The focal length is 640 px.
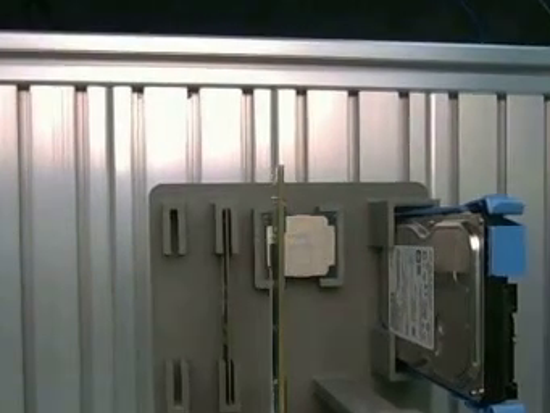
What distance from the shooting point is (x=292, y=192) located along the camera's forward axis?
0.468 m

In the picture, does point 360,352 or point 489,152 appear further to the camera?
point 489,152

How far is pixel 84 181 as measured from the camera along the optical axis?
45.0 cm

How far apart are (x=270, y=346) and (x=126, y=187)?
154mm

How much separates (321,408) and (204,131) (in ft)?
0.727

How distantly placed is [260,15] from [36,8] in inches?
17.43

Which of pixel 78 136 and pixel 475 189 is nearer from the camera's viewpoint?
pixel 78 136

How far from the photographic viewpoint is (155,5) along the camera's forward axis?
128.0 cm

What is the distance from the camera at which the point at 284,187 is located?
0.468 meters

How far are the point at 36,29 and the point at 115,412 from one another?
3.295ft

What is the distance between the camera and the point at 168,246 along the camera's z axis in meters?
0.429

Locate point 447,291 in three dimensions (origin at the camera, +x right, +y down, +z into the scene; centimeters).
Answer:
(9.8, 4.9, 36.4)

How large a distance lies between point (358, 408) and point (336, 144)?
199 mm

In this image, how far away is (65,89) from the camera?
1.480 ft

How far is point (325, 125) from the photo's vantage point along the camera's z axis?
48.3 centimetres

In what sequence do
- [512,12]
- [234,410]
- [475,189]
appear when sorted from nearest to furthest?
[234,410]
[475,189]
[512,12]

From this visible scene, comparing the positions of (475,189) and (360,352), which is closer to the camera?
(360,352)

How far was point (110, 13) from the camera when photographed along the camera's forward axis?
126.5 centimetres

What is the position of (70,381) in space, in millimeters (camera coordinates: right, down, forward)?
(-146, 125, 439)

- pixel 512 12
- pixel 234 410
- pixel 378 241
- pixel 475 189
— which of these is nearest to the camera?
pixel 234 410

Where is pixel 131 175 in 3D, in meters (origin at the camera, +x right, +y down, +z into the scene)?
(-0.103, -0.022, 0.456)

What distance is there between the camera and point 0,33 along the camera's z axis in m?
0.442

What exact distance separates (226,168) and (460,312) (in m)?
0.200
